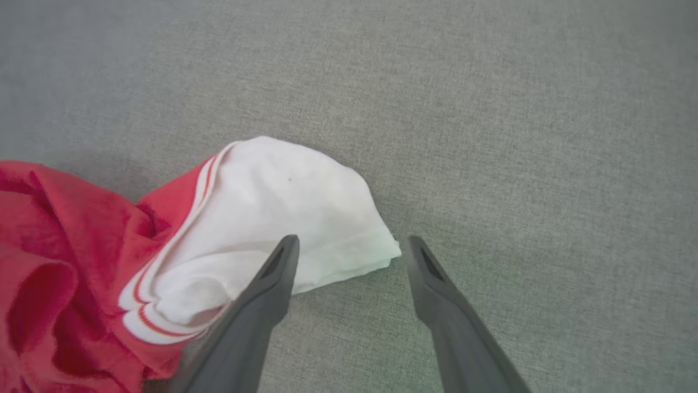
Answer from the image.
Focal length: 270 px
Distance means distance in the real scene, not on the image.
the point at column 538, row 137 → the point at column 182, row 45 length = 261 mm.
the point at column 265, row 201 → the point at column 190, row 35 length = 180 mm.
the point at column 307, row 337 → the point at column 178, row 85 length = 195 mm.
